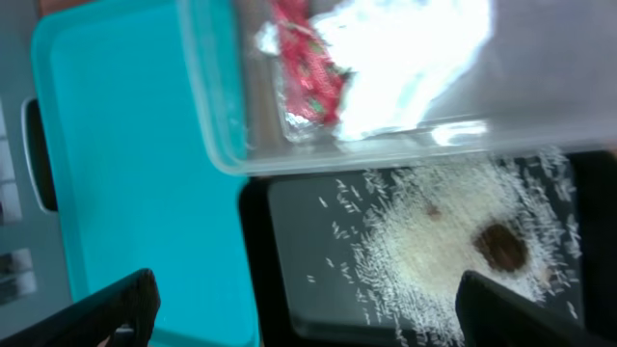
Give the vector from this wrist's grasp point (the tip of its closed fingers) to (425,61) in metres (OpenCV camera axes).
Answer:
(0.084, -0.113, 0.124)

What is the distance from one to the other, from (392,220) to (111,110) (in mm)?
347

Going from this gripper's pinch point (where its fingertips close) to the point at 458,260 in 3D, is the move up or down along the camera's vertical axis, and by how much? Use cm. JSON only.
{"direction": "down", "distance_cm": 3.7}

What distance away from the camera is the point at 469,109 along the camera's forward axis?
23.2cm

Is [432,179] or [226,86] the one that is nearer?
[432,179]

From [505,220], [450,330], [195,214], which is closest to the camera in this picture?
[505,220]

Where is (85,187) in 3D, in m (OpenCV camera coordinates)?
(-0.294, 0.020, 0.414)

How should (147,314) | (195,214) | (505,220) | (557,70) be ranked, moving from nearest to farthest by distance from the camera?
(147,314), (557,70), (505,220), (195,214)

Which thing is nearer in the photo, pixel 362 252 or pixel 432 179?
pixel 432 179

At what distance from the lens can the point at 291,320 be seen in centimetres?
32.4

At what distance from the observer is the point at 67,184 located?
42.2 cm

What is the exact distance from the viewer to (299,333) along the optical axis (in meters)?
0.323

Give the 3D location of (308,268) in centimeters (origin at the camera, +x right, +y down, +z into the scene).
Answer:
(0.3, 9.5, 30.8)

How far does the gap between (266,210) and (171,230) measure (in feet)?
0.449

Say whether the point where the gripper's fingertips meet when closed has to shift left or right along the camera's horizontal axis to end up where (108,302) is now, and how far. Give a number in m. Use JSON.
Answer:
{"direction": "left", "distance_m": 0.046}

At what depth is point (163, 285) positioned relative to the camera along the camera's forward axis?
387mm

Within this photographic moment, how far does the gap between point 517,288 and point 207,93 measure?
0.273 m

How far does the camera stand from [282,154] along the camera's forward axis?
29.8 centimetres

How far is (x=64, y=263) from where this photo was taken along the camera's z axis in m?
0.428

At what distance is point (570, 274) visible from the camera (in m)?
0.229

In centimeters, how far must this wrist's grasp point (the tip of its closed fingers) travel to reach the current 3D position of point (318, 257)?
21.4

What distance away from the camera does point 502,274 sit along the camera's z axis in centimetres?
24.3

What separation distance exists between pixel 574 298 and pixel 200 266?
1.138ft

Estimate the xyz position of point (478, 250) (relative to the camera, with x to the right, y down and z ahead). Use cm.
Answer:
(13.6, 6.1, 24.4)

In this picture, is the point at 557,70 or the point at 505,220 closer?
the point at 557,70

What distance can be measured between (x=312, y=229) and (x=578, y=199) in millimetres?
207

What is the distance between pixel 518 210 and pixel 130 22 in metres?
0.419
